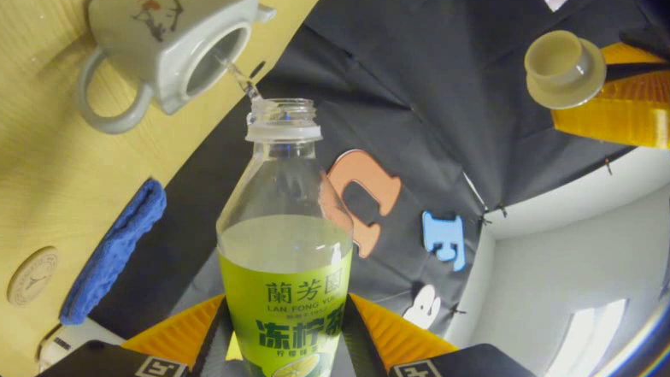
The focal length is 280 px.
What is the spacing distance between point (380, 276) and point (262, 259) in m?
0.875

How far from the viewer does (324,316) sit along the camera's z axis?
0.335 feet

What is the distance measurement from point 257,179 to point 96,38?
10.5 cm

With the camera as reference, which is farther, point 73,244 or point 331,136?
point 331,136

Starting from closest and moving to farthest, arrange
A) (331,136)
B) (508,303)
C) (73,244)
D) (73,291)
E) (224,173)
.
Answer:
(73,244) → (73,291) → (224,173) → (331,136) → (508,303)

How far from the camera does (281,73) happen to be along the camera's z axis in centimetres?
75.6

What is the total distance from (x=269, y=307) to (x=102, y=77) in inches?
6.55

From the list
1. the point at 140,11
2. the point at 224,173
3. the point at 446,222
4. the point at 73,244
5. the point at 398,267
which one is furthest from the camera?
the point at 446,222

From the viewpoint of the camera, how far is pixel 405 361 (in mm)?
74

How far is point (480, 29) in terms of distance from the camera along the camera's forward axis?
731mm

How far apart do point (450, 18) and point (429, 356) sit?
103.4cm

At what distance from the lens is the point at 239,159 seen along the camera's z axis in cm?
63.1

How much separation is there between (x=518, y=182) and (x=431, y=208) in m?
0.556

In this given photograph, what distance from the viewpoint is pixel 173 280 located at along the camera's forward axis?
1.603ft

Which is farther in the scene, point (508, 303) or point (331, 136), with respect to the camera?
point (508, 303)

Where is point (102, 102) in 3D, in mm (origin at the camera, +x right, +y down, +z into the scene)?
(-146, -63, 120)

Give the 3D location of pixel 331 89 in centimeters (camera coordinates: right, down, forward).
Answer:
(-0.4, -36.1, 83.4)

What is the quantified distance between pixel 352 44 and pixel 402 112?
35.6 cm

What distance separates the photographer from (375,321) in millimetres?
105

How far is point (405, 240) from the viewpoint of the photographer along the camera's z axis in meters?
0.997

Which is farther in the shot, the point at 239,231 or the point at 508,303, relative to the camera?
the point at 508,303

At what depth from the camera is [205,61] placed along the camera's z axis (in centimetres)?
10.9

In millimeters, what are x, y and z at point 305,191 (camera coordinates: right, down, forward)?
(-11, 1, 99)
